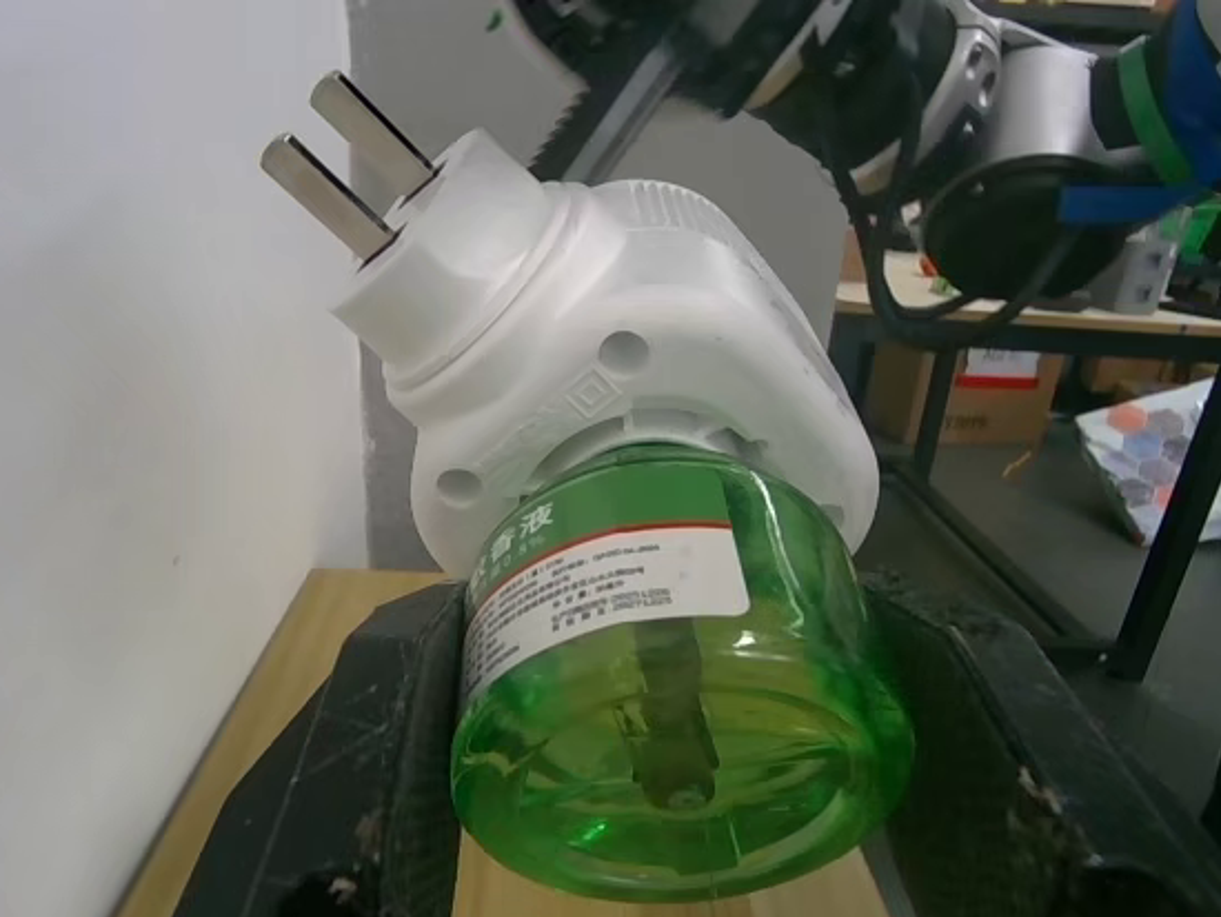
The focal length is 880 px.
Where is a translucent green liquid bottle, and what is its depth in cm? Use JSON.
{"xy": [622, 600], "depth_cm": 7.0}
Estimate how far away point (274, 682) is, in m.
0.441
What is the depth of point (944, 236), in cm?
28.5
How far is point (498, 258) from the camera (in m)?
0.095
